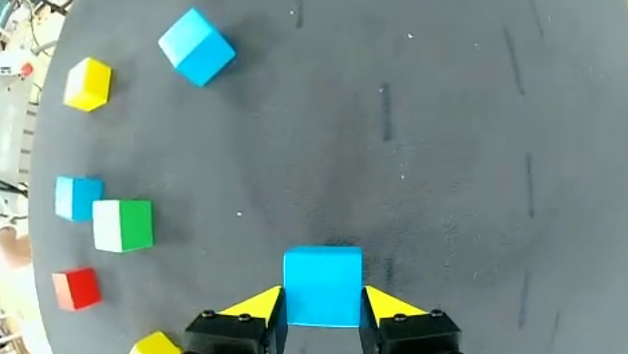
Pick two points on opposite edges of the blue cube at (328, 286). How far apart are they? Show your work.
Real span ≈ 3.0 cm
Opposite edges: (283, 286), (362, 286)
Span in pixels = 362 - 283 = 79 px
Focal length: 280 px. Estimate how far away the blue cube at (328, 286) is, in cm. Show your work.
Depth = focal length * real span / span in pixels = 280 * 3.0 / 79 = 10.6 cm
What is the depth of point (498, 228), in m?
0.131
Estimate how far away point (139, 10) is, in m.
0.167
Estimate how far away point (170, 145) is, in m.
0.154
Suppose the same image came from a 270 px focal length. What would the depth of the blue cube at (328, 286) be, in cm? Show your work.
Depth = focal length * real span / span in pixels = 270 * 3.0 / 79 = 10.3 cm
